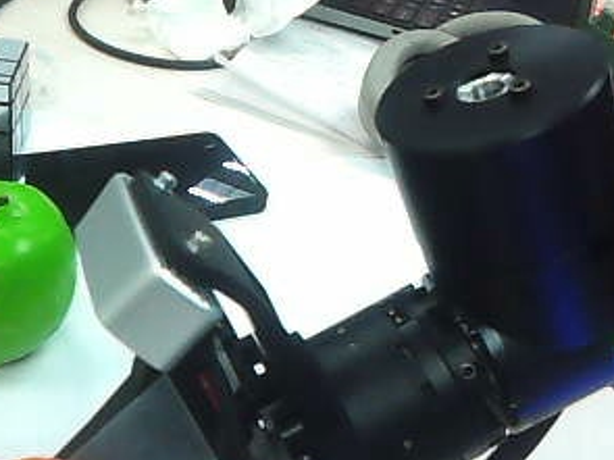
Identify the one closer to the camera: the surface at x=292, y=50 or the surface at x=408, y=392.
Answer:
the surface at x=408, y=392
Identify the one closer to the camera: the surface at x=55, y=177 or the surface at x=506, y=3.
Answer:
the surface at x=55, y=177
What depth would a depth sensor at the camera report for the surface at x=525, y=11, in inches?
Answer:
32.5 inches
